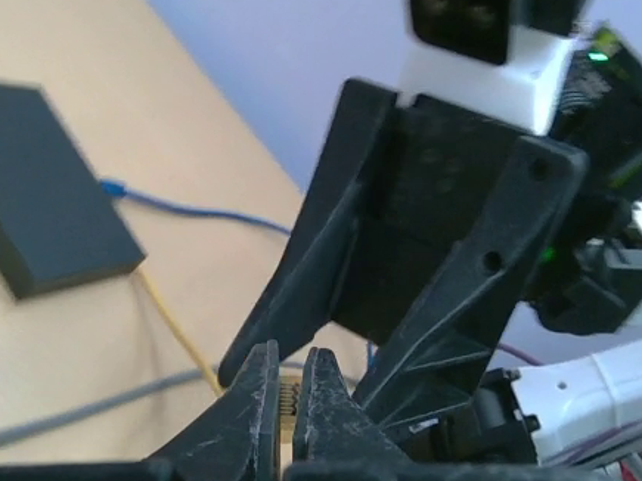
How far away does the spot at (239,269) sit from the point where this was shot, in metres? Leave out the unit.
0.554
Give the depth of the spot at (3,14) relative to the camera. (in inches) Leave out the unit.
20.1
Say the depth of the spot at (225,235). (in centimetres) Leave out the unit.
56.9
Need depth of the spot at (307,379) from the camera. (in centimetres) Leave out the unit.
11.3
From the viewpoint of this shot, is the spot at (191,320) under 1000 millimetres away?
yes
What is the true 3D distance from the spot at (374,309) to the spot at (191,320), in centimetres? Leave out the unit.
25.8
